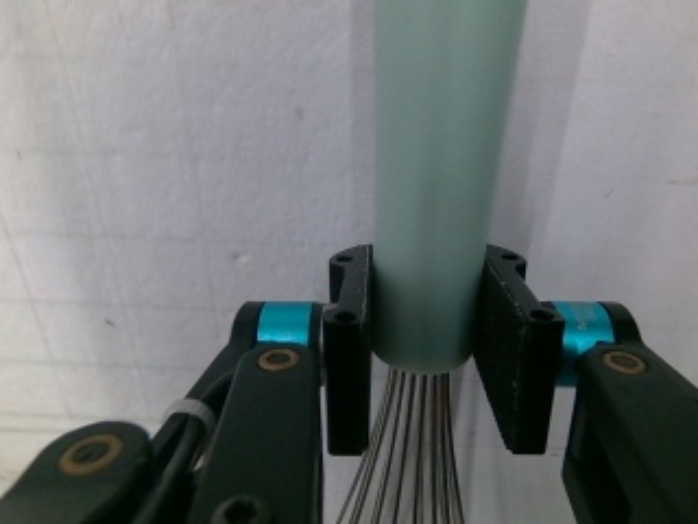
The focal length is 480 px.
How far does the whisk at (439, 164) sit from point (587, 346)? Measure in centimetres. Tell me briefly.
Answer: Roughly 3.5 cm in a straight line.
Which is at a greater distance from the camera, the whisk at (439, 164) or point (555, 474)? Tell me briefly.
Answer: Point (555, 474) is further.
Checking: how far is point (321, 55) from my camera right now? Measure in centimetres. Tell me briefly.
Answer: About 9.4 cm from the camera.
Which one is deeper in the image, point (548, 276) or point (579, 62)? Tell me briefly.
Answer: Point (548, 276) is the farther one.
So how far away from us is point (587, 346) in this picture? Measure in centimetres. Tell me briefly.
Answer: Around 6.9 cm.
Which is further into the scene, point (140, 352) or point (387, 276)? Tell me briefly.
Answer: Farther: point (140, 352)
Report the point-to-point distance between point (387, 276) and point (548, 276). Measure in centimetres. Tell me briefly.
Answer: Estimated: 5.2 cm.
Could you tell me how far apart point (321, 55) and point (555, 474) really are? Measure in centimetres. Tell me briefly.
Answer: About 13.7 cm, straight-line.
